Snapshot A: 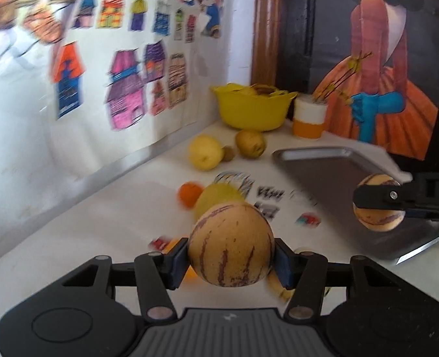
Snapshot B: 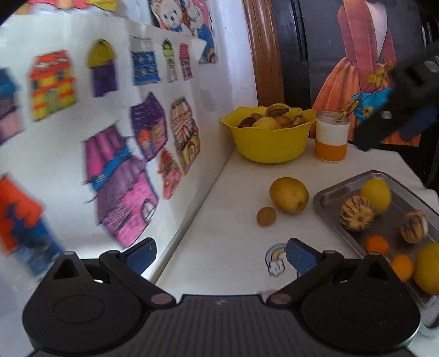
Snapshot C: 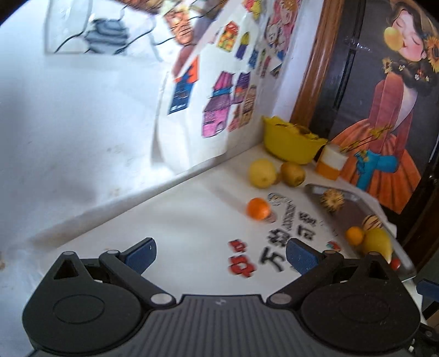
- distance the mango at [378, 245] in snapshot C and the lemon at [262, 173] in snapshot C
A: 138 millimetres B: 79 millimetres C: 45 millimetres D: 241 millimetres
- D
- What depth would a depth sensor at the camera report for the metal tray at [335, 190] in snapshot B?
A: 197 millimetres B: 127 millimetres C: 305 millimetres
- C
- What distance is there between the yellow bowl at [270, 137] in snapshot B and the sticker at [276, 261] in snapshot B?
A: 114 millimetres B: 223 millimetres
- B
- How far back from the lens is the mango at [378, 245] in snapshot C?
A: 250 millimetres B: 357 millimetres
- A
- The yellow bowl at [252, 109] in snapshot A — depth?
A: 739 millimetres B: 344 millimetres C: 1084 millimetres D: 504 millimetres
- D
